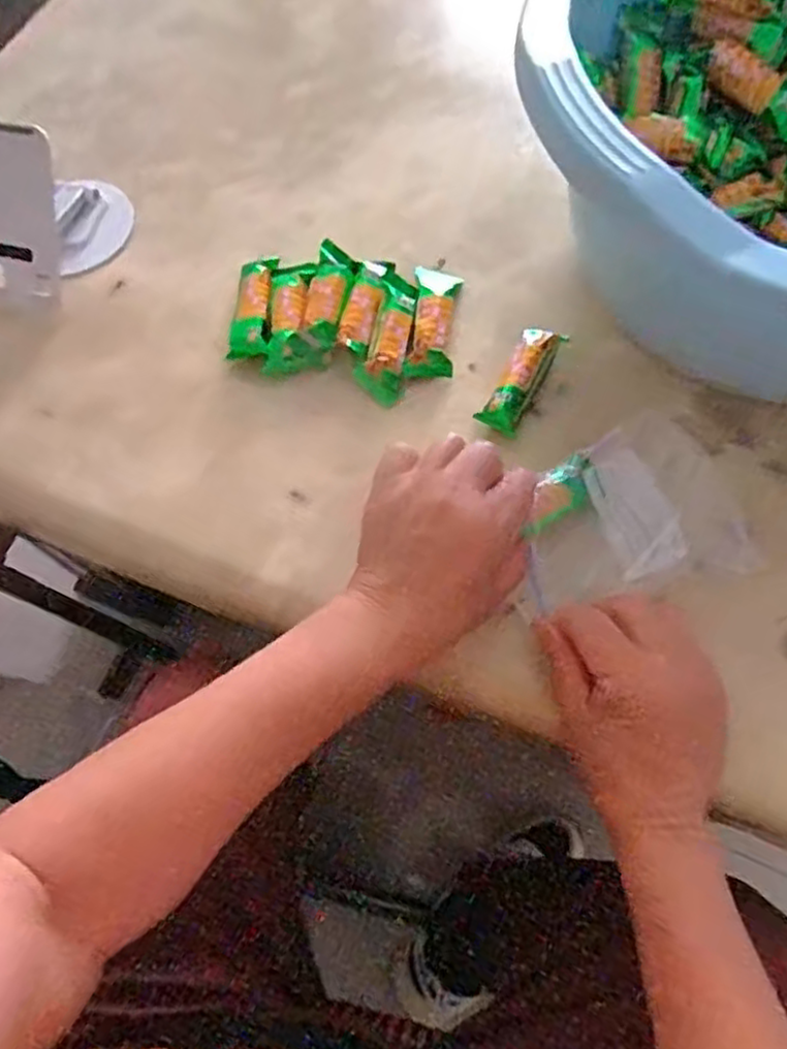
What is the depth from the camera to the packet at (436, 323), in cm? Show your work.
Edges: (439, 270), (426, 380)
Real size parallel to the image plane ≈ 7.4 cm
Size in the image = √((439 - 426)² + (380 - 270)²) = 111 px
Focal length ≈ 710 px
Distance = focal length · real size / size in the image = 710 · 7.4 / 111 = 47.3 cm
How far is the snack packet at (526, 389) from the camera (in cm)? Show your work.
Edges: (551, 331), (492, 431)
Real size parallel to the image plane ≈ 7.5 cm
Size in the image = √((551 - 492)² + (431 - 331)²) = 116 px
Distance = focal length · real size / size in the image = 710 · 7.5 / 116 = 45.9 cm
